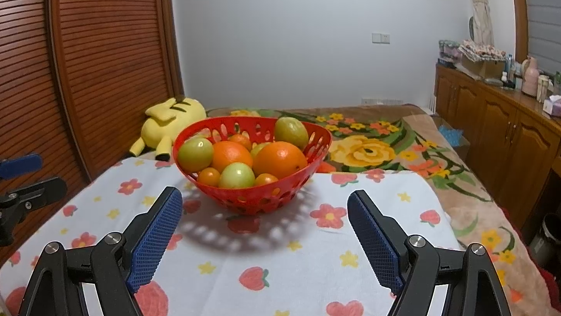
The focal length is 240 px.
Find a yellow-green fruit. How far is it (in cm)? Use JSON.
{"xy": [291, 131], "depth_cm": 38.5}
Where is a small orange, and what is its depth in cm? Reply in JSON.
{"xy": [227, 152], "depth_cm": 35.8}
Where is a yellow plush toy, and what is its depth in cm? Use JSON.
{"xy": [166, 120], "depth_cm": 103.5}
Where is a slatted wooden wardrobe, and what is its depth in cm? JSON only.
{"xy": [69, 45], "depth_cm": 62.8}
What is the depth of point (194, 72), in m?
2.334
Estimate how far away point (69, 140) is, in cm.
68.9
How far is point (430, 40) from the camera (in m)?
1.712
